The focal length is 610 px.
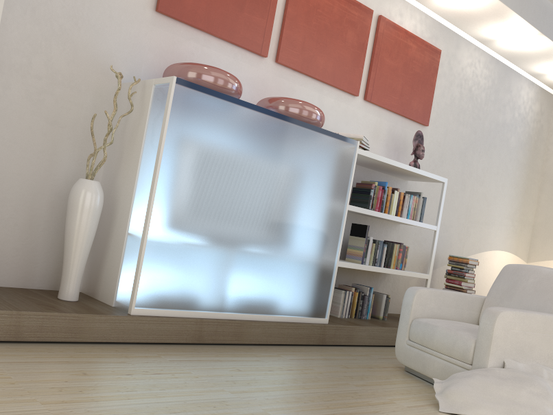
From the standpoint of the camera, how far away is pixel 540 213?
8.00m

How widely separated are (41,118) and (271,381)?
209cm

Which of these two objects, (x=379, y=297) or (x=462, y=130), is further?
(x=462, y=130)

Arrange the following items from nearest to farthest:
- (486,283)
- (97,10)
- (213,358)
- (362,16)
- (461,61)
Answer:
(213,358) → (97,10) → (362,16) → (461,61) → (486,283)

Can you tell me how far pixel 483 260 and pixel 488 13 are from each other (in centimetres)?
286

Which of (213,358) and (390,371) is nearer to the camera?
(213,358)

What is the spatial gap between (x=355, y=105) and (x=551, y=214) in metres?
3.79

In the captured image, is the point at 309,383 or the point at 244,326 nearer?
the point at 309,383

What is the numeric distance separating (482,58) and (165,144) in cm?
467

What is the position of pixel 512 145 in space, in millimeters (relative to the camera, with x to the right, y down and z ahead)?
(2871, -751, 7488)

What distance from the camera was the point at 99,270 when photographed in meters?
3.81

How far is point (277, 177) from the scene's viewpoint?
4.10 m

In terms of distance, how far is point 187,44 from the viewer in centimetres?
433

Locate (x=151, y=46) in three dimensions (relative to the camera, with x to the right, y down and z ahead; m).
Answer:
(-0.85, -1.09, 4.15)

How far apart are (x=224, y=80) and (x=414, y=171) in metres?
2.30

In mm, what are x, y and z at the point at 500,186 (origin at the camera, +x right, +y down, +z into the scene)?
(2699, -247, 7394)

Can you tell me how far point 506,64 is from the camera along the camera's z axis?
723cm

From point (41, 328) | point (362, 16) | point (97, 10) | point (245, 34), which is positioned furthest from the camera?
point (362, 16)

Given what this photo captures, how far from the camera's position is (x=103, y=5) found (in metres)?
3.89

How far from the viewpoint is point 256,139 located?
13.0 feet

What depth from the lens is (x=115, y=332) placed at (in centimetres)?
336

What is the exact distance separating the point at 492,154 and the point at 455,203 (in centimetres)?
89

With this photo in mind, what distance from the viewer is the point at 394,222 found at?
237 inches
